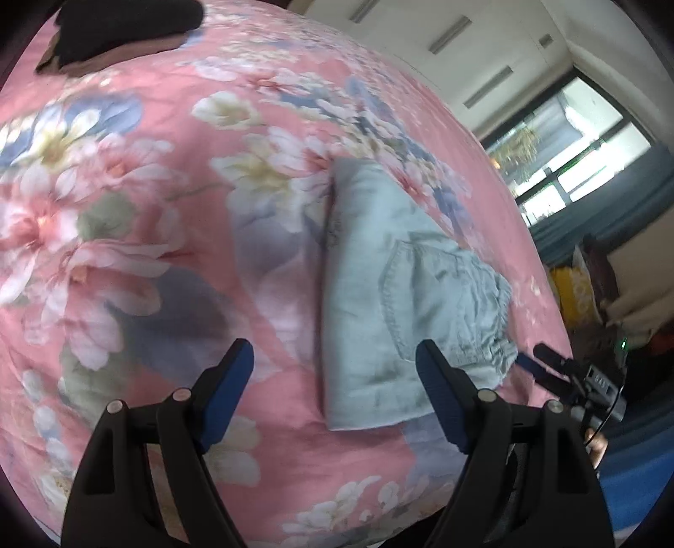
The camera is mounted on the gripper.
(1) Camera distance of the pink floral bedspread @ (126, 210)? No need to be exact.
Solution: 12 centimetres
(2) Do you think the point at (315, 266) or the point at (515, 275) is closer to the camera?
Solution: The point at (315, 266)
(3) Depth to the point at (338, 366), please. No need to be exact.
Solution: 14 centimetres
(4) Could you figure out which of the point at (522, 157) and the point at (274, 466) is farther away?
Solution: The point at (522, 157)
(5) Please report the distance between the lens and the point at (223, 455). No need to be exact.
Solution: 10 centimetres
